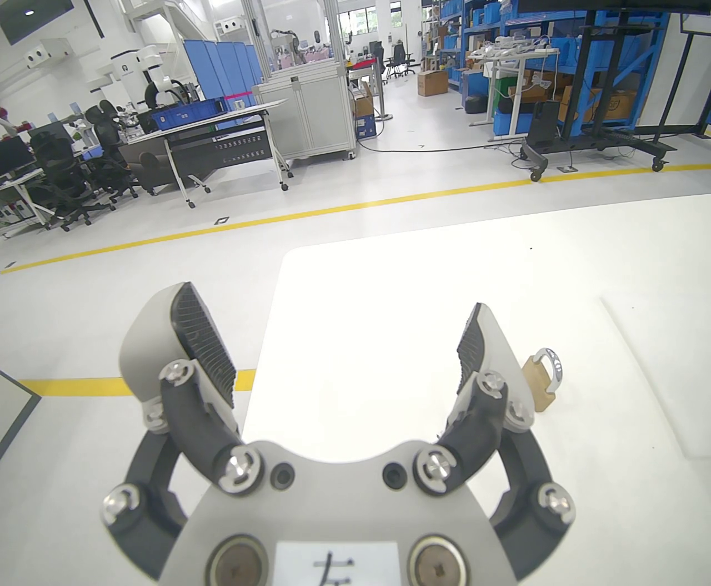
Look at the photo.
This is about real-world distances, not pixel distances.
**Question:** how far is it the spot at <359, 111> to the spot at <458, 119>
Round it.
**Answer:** About 1.3 metres

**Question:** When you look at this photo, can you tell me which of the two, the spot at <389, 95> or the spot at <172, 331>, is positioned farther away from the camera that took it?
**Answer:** The spot at <389, 95>

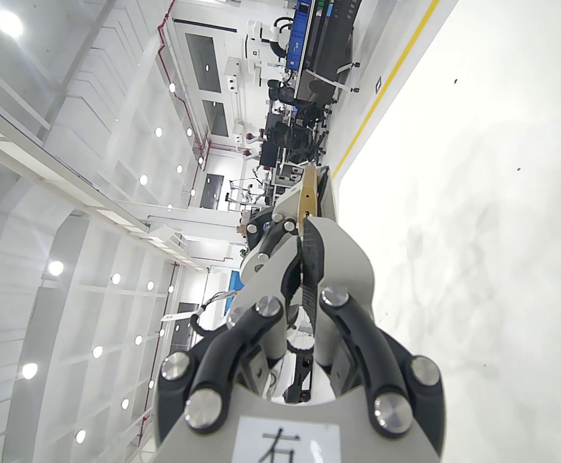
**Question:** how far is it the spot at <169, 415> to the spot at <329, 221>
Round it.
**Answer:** About 0.1 metres

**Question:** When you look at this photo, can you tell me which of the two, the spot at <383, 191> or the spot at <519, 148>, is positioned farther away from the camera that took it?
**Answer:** The spot at <383, 191>

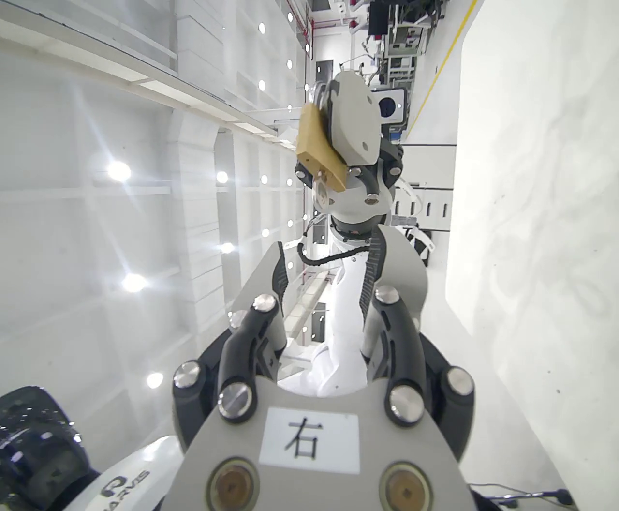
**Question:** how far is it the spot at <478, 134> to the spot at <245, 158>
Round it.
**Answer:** About 5.4 metres

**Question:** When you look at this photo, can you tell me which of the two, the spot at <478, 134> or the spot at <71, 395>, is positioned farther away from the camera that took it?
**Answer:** The spot at <71, 395>

